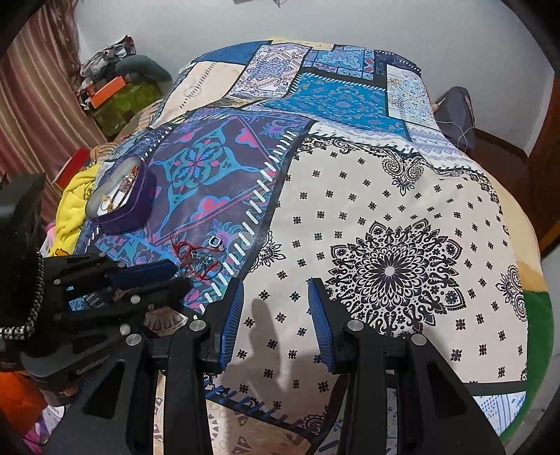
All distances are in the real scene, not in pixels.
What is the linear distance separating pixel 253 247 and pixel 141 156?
0.23 metres

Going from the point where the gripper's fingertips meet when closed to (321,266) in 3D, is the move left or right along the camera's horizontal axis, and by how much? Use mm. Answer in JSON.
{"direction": "right", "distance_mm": 36}

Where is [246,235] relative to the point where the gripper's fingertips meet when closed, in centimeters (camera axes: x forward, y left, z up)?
(5.4, 2.3, 3.3)

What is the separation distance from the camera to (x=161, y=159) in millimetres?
246

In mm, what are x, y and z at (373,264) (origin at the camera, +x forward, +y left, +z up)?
(136, -69, -23)

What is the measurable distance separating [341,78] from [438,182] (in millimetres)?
434

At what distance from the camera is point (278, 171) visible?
19.0 centimetres

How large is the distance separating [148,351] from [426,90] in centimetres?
67.8

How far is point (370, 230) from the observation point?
6.33 inches

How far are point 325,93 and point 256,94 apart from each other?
0.16m

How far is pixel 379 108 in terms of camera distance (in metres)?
0.35

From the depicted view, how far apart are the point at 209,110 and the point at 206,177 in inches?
6.59

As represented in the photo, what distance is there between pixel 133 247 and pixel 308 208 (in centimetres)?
17.5

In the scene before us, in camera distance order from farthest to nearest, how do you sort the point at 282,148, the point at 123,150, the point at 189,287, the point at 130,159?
the point at 123,150, the point at 130,159, the point at 282,148, the point at 189,287

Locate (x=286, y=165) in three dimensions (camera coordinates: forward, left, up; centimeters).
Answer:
(19.0, -1.2, 6.0)

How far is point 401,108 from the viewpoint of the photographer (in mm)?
350

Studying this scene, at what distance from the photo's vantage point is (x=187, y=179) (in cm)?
21.5

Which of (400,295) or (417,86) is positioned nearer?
(400,295)

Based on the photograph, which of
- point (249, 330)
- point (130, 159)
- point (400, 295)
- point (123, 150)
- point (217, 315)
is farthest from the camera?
point (123, 150)

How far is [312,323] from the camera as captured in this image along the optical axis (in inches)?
5.28

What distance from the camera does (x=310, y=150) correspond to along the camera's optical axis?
0.627 feet

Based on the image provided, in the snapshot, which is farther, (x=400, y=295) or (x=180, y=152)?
(x=180, y=152)

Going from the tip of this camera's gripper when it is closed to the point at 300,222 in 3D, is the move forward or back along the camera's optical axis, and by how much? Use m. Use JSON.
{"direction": "forward", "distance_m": 0.048}

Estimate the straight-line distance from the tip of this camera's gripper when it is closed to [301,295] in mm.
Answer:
30

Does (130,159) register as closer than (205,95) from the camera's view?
Yes

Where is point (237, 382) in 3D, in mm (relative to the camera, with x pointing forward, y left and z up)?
(119, 24, -102)

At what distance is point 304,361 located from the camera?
11.3 centimetres
